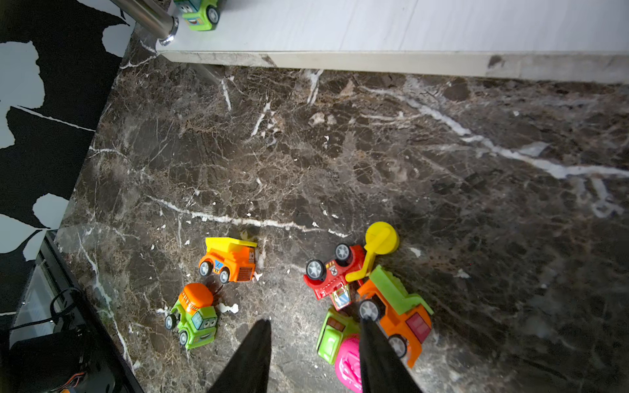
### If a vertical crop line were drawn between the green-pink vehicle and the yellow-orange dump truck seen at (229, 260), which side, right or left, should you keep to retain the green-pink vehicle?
right

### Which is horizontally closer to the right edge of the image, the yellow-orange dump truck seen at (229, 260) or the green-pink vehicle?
the green-pink vehicle

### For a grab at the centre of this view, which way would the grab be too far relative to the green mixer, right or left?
right

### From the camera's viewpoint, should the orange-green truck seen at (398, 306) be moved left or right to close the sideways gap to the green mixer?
left

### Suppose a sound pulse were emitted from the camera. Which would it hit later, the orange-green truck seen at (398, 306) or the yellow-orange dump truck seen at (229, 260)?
the yellow-orange dump truck

